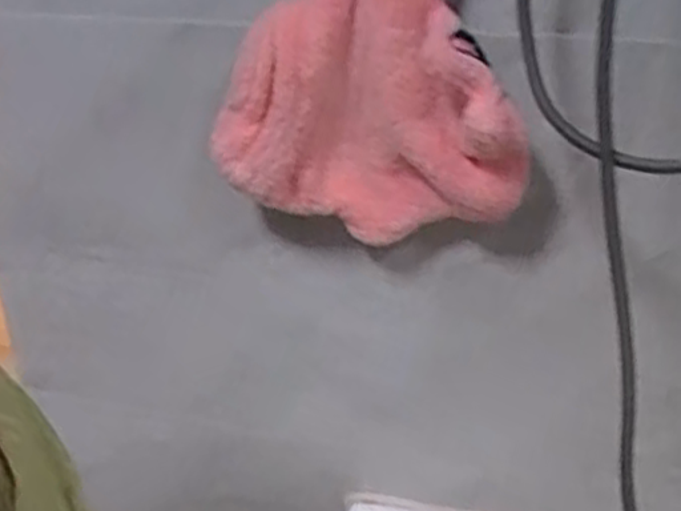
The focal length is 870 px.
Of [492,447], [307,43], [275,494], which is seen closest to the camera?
[307,43]

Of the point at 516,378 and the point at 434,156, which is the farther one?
the point at 516,378

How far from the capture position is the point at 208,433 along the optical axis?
0.682 meters

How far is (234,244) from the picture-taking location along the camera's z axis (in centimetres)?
58.1

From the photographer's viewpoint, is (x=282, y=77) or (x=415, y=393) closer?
(x=282, y=77)

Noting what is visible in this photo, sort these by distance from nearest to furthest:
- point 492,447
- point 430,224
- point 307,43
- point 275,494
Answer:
point 307,43 → point 430,224 → point 492,447 → point 275,494

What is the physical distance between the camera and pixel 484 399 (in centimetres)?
57.5

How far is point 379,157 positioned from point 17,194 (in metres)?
0.286

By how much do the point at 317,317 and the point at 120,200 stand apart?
0.157 meters

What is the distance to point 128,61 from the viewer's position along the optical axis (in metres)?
0.542

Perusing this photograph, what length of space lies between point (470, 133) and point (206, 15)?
6.36 inches

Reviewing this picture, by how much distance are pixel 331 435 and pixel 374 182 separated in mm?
217

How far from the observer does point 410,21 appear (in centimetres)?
44.8

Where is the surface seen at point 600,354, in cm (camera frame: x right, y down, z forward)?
(16.3, 6.2, 54.2)

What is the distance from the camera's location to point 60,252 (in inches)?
25.15

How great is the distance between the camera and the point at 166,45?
0.518m

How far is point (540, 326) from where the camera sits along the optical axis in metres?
0.548

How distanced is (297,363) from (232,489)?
6.29 inches

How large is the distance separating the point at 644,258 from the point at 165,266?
0.317 m

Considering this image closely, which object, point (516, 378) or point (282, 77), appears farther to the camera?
point (516, 378)

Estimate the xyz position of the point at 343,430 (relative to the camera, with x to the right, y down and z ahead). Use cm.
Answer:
(0.3, 12.5, 62.2)

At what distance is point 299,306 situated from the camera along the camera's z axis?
586mm

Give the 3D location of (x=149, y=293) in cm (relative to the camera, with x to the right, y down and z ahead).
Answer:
(-13.6, 2.7, 62.6)
